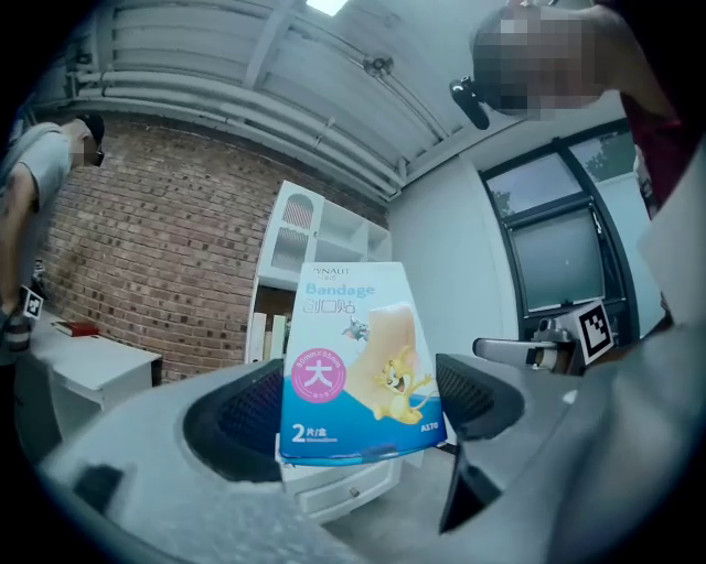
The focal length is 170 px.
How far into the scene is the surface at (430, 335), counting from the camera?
128.5 centimetres
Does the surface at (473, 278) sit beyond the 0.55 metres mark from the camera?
yes
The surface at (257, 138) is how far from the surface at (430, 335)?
235.4 centimetres
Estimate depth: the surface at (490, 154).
116.4 centimetres
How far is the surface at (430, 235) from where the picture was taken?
149.7 centimetres
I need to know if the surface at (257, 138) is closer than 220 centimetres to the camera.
yes
